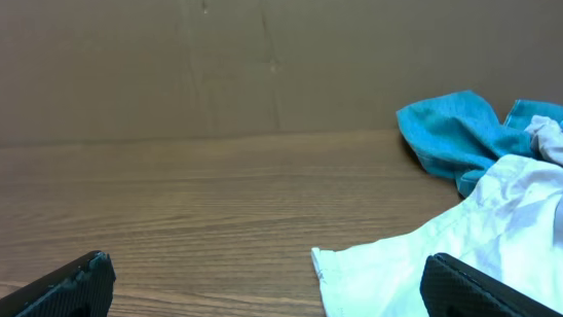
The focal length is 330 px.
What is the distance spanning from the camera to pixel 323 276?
32.6cm

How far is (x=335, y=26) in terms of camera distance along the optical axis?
1.774ft

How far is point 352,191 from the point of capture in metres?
0.45

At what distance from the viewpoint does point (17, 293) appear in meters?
0.07

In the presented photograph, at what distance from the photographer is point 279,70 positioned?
58.8 cm

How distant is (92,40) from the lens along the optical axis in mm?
606

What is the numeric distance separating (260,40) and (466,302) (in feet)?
1.80

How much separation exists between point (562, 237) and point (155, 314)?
1.136 feet

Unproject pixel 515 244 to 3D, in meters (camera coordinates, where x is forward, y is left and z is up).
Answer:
(0.281, -0.191, -0.070)

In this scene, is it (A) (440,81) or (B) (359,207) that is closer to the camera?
(B) (359,207)

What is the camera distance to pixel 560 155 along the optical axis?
12.94 inches

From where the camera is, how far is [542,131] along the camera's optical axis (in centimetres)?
36.6

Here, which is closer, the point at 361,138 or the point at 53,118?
the point at 361,138

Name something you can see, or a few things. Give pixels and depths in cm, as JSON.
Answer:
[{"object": "plain brown backdrop", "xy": [64, 47], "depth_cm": 62.1}]

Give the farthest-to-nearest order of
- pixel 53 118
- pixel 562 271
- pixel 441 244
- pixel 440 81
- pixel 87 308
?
pixel 53 118
pixel 440 81
pixel 441 244
pixel 562 271
pixel 87 308

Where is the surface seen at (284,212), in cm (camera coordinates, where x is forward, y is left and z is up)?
(42.4, -0.3, -6.8)

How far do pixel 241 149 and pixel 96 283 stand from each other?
1.708 feet

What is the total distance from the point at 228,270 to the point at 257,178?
0.596 ft
